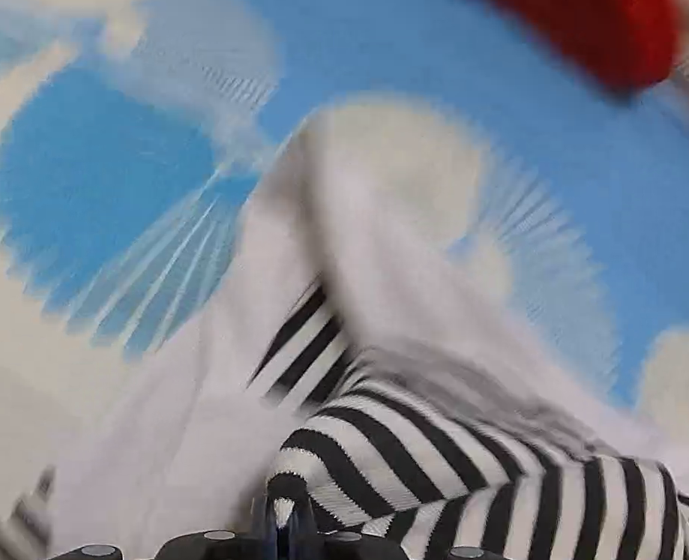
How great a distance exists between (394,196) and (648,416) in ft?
0.764

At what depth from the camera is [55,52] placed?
31.5 cm

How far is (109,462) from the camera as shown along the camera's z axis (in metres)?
0.206

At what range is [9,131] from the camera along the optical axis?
0.270 m

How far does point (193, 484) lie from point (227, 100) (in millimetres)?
236

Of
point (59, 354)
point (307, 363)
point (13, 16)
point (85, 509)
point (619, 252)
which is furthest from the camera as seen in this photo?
point (619, 252)

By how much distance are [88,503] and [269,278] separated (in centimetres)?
12.8

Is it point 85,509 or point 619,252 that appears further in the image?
point 619,252

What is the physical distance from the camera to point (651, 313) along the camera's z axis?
1.338ft

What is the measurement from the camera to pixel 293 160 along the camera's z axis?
325 millimetres

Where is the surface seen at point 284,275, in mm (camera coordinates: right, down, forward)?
(-28, -2, 262)

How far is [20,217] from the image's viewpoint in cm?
24.7

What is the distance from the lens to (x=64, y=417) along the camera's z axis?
208 millimetres

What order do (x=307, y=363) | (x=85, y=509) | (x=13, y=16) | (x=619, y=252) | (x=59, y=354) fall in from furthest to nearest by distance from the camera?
(x=619, y=252)
(x=13, y=16)
(x=307, y=363)
(x=59, y=354)
(x=85, y=509)

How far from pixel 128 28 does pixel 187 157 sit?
0.136m

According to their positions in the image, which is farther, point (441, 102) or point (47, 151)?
point (441, 102)

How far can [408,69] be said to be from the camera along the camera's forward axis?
43.8 centimetres

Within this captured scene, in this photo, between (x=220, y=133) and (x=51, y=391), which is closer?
(x=51, y=391)

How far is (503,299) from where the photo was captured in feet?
1.116

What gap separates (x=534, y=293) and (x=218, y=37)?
0.281 meters

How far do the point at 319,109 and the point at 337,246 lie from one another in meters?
0.130

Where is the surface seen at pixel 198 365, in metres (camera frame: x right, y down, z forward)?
(-0.065, 0.038, 0.243)

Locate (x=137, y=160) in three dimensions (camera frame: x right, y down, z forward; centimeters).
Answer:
(-11.1, -6.9, 29.0)
